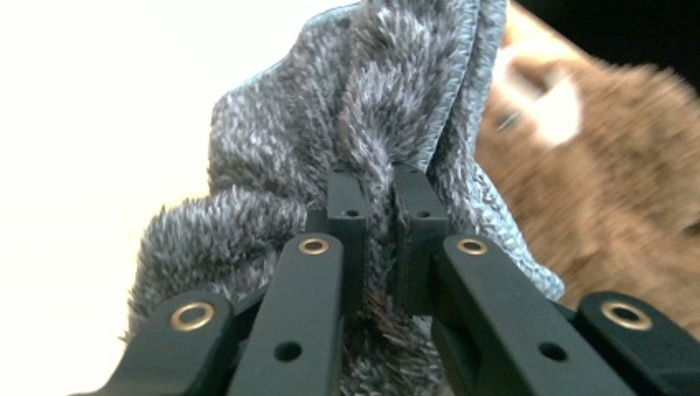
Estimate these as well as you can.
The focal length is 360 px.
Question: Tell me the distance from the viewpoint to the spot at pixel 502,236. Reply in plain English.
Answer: Roughly 10.5 cm.

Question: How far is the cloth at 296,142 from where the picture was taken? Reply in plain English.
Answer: Close to 13.1 cm.

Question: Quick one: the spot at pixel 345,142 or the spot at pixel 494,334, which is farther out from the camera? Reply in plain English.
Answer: That would be the spot at pixel 345,142.

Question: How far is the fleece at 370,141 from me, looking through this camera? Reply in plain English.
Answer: Approximately 10.8 cm.

